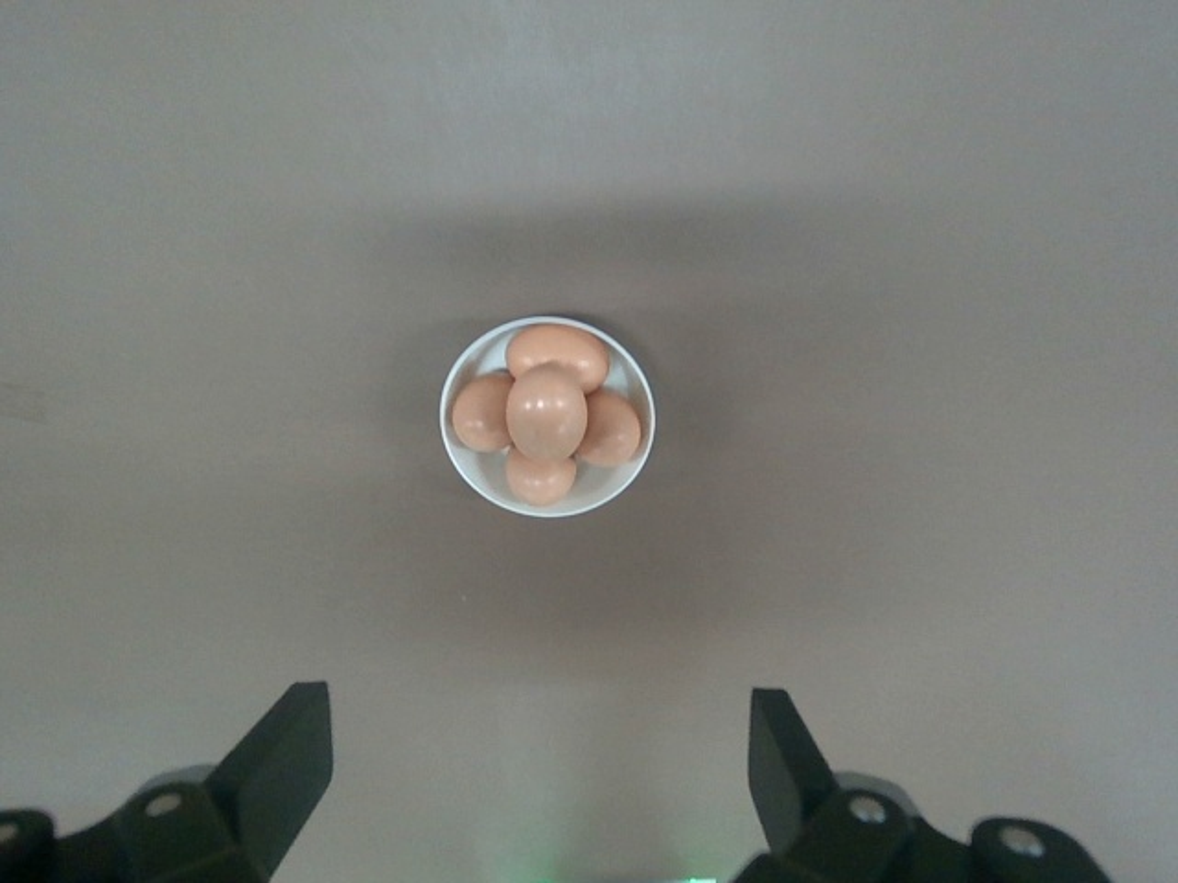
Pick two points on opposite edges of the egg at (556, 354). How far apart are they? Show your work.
Physical size ~ 5.7 cm
Edges: (508, 344), (609, 366)
Apparent size = sqrt((609 - 508)**2 + (366 - 344)**2) = 103 px
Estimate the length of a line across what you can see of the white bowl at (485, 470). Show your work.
Physical size ~ 12.0 cm
Edges: (440, 416), (654, 416)
Apparent size = 654 - 440 = 214 px
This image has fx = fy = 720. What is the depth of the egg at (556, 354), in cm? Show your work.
Distance = focal length * physical size / apparent size = 720 * 5.7 / 103 = 39.8 cm
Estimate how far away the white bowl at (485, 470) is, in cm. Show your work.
Distance = focal length * physical size / apparent size = 720 * 12.0 / 214 = 40.4 cm
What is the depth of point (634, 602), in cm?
50.3
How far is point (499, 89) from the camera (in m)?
0.371
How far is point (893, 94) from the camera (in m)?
0.374
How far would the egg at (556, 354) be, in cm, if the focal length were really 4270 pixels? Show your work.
Distance = focal length * physical size / apparent size = 4270 * 5.7 / 103 = 236.3 cm
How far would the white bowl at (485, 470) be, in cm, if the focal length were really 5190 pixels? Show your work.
Distance = focal length * physical size / apparent size = 5190 * 12.0 / 214 = 291.0 cm
